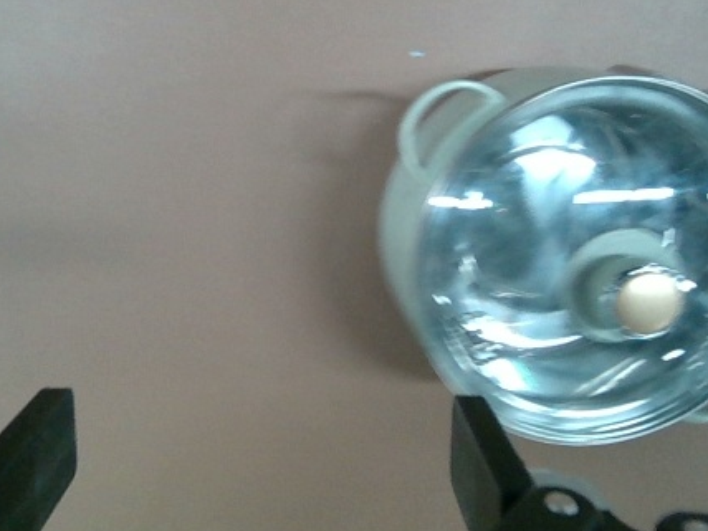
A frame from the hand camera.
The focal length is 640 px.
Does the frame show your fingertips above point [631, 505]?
Yes
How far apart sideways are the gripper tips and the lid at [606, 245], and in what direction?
Right 0.180 m
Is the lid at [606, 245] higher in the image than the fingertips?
Yes
